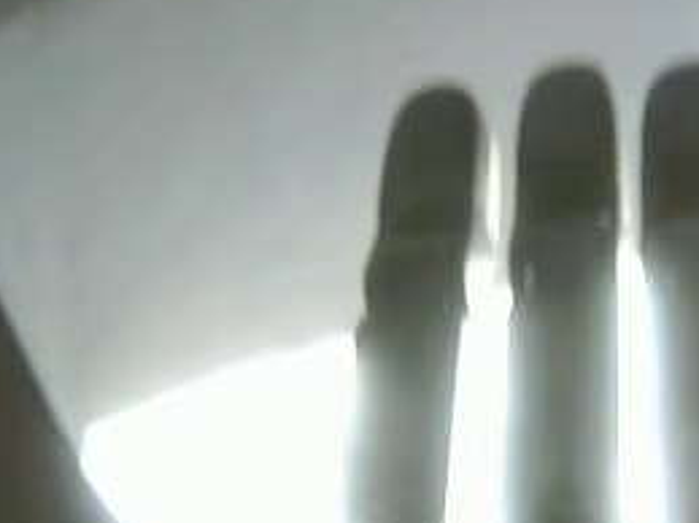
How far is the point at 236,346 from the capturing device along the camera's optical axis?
0.423m

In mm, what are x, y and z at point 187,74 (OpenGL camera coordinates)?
(-76, 88, -439)

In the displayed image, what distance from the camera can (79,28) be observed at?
18.43 inches

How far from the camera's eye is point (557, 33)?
1.187 feet

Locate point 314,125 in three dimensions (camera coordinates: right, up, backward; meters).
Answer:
(-0.015, 0.061, -0.410)

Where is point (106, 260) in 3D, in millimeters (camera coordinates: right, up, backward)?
(-122, -1, -459)

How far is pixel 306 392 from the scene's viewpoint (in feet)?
1.327

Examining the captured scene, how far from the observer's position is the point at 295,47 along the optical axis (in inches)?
16.33

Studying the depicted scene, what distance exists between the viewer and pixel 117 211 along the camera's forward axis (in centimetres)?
45.6

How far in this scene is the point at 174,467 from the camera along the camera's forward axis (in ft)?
1.431

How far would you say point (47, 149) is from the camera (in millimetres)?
478

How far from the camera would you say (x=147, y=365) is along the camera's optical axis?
446 millimetres

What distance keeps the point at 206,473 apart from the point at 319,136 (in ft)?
0.569
